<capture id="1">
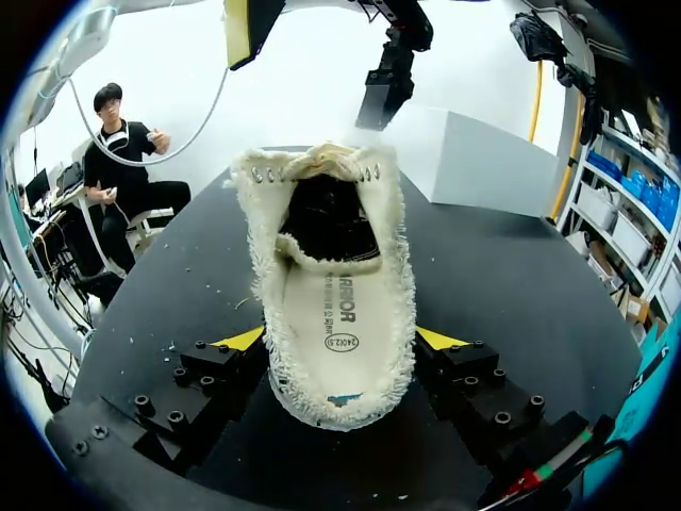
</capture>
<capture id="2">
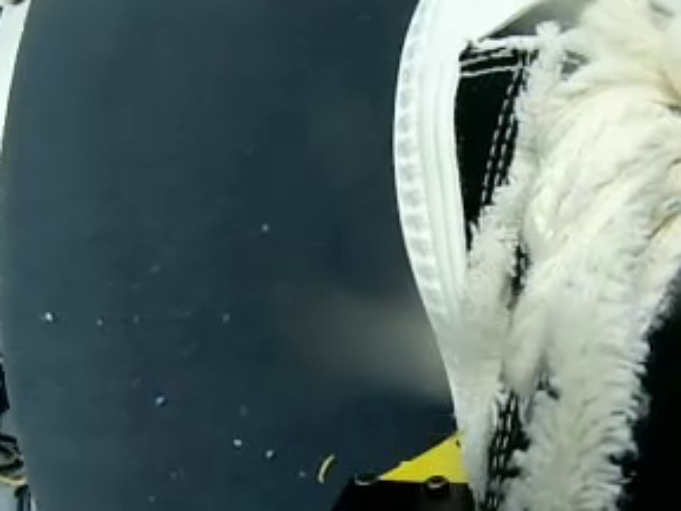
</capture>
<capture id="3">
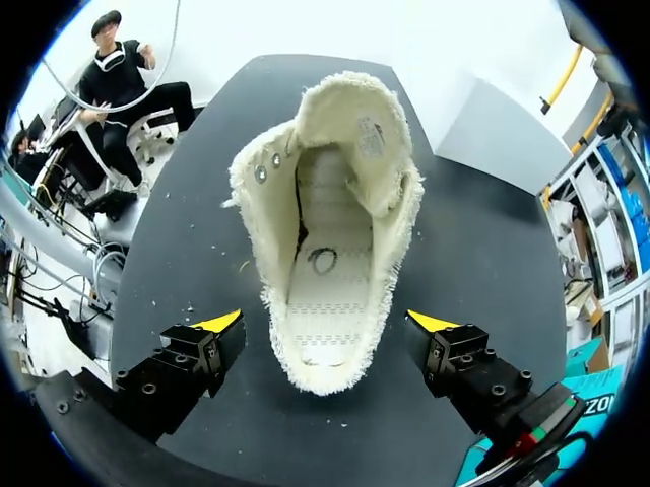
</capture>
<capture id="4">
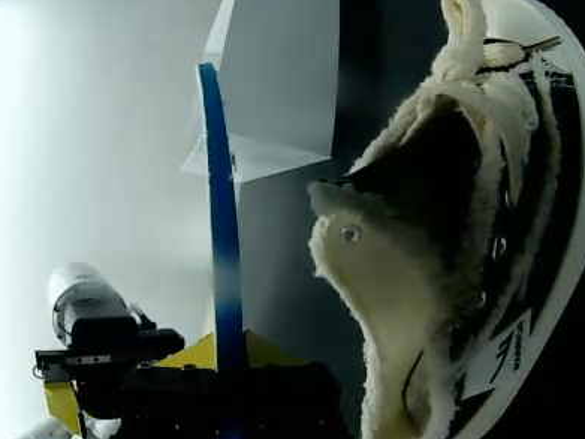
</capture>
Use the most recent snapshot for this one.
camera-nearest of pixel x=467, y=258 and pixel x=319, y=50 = Pixel x=467, y=258
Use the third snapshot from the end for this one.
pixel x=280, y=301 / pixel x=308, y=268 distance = 0.7 inches
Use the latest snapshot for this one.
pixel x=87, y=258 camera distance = 49.4 inches
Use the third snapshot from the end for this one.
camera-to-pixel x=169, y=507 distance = 7.4 inches
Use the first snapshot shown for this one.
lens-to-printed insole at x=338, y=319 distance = 4.8 inches
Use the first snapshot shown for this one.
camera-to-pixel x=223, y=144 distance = 49.4 inches
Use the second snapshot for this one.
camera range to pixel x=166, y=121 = 8.1 inches
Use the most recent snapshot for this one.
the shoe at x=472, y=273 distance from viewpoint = 3.1 inches
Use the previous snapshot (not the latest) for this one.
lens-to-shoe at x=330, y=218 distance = 7.5 inches
